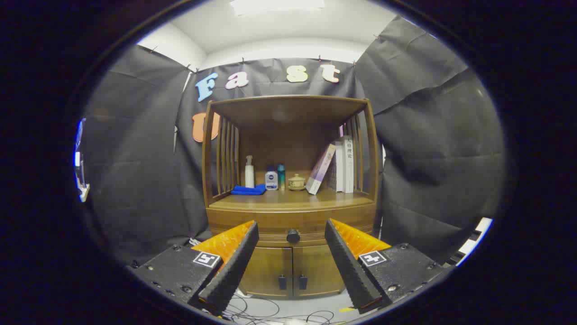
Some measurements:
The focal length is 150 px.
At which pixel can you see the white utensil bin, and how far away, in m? not in view
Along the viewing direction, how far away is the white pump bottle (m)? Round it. 0.72
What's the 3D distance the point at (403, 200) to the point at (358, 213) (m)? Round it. 0.68
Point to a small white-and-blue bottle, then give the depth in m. (271, 178), 0.72 m
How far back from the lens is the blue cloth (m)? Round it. 0.60
